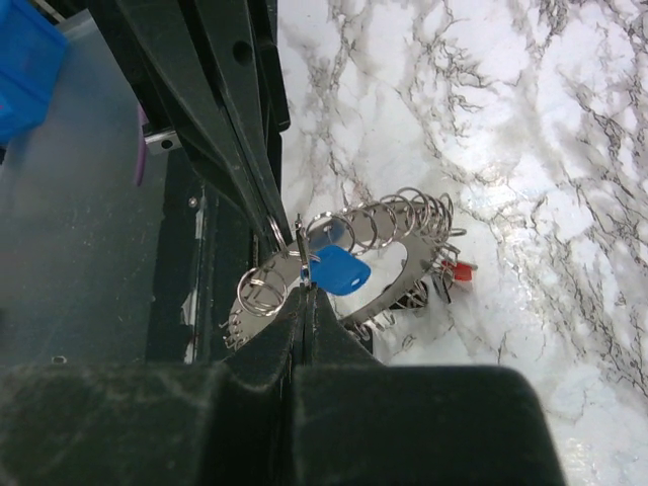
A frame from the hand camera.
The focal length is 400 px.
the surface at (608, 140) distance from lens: 31.4 cm
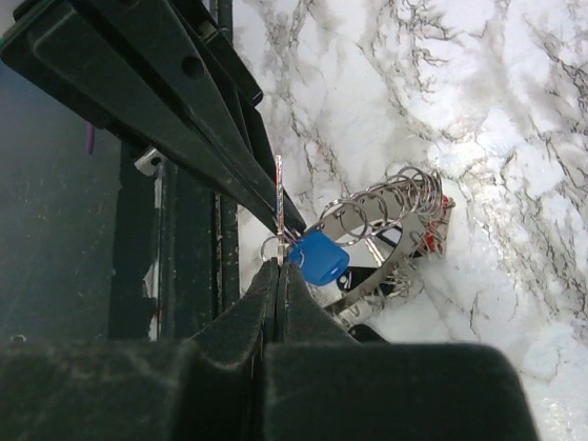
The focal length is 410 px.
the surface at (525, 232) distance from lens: 29.7 cm
